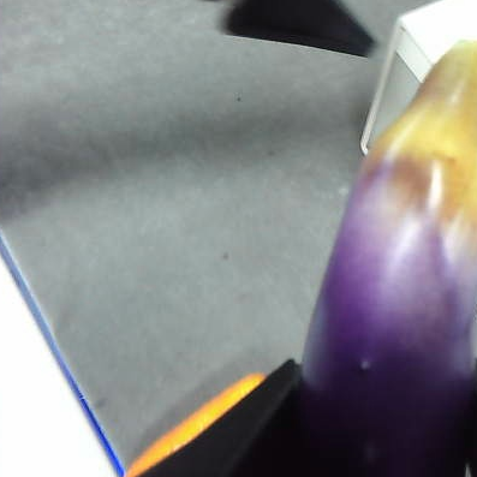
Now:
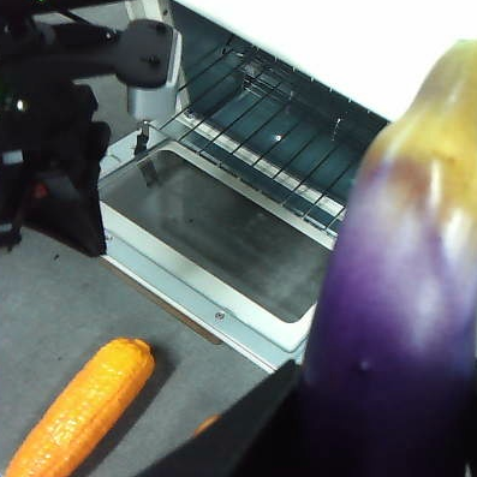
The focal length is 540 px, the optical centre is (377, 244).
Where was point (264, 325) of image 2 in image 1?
hidden
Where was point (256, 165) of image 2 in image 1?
hidden
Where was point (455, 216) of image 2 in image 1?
moved
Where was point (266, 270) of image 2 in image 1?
hidden
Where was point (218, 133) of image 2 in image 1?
hidden
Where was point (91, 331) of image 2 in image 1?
[236, 348]
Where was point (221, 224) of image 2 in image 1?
hidden
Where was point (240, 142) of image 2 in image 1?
hidden
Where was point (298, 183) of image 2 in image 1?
hidden
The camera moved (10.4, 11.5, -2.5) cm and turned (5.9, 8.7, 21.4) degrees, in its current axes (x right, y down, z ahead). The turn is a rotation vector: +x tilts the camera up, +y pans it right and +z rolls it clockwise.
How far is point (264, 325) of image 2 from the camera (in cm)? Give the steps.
Same point in image 1: hidden, so can't triangulate
Depth by eye ~ 43.8 cm
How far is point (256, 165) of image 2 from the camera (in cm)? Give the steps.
Same point in image 1: hidden, so can't triangulate
Depth by eye ~ 57.7 cm
